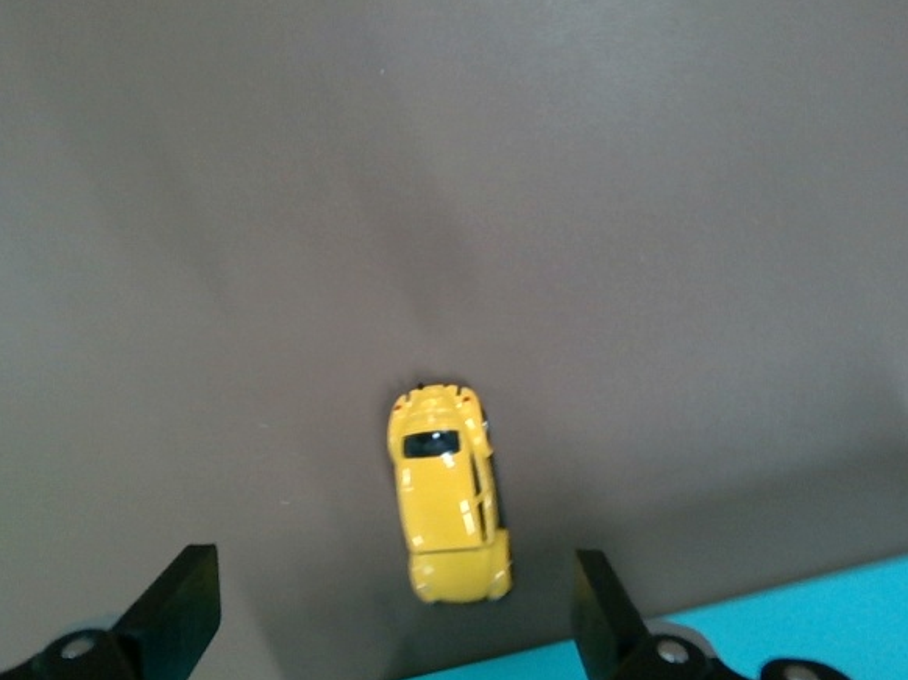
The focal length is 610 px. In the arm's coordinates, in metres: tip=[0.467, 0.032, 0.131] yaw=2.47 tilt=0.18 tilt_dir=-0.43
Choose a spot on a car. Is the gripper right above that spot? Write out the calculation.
Car: pixel (446, 513)
Where the gripper would land: (454, 443)
Offset right in the picture ≈ -0.003 m
Offset up in the picture ≈ -0.032 m
Picture right, in the arm's axes = (cos(yaw), sin(yaw)) = (cos(2.47), sin(2.47)) = (-0.783, 0.622)
Picture up, in the arm's axes = (-sin(yaw), cos(yaw)) = (-0.622, -0.783)
Move = offset right × picture right + offset up × picture up = -0.003 × (-0.783, 0.622) + (-0.032) × (-0.622, -0.783) = (0.022, 0.023) m
Goal = tip + move = (0.467, 0.032) + (0.022, 0.023) = (0.489, 0.055) m
Distance to move = √(0.022² + 0.023²) = 0.032 m
Lined up (within 0.02 m)? 0.032 ≥ 0.02, so no
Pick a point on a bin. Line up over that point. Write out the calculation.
Bin: pixel (749, 635)
Where the gripper would land: (454, 443)
Offset right in the picture ≈ 0.123 m
Offset up in the picture ≈ -0.076 m
Picture right, in the arm's axes = (cos(yaw), sin(yaw)) = (cos(2.47), sin(2.47)) = (-0.783, 0.622)
Picture up, in the arm's axes = (-sin(yaw), cos(yaw)) = (-0.622, -0.783)
Move = offset right × picture right + offset up × picture up = 0.123 × (-0.783, 0.622) + (-0.076) × (-0.622, -0.783) = (-0.049, 0.136) m
Goal = tip + move = (0.467, 0.032) + (-0.049, 0.136) = (0.418, 0.168) m
Distance to move = √((-0.049)² + 0.136²) = 0.145 m
Lined up before moving (within 0.02 m)? 0.145 ≥ 0.02, so no
